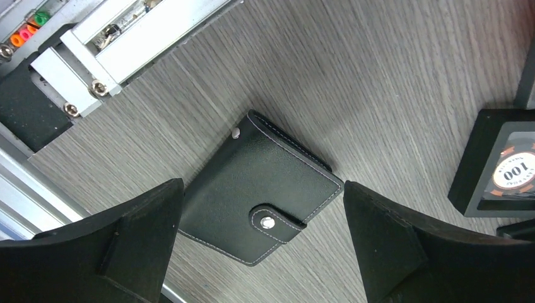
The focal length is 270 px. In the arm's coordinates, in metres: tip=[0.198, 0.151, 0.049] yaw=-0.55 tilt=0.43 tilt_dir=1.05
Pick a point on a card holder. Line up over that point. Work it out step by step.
Card holder: at (264, 185)
Going straight down, the gripper lands at: (262, 167)
Offset right in the picture ≈ 0.002 m
Offset up in the picture ≈ -0.014 m
Picture right, in the arm's axes = (cos(yaw), sin(yaw)) = (cos(-0.55), sin(-0.55)) = (0.853, -0.523)
Picture up, in the arm's axes = (-sin(yaw), cos(yaw)) = (0.523, 0.853)
Move = offset right × picture right + offset up × picture up = 0.002 × (0.853, -0.523) + (-0.014) × (0.523, 0.853) = (-0.006, -0.013) m
New position = tip + move = (0.198, 0.151) + (-0.006, -0.013) = (0.192, 0.138) m
Distance to move = √((-0.006)² + (-0.013)²) = 0.014 m
Lined up before the move (within 0.02 m)? 0.014 < 0.02, so yes
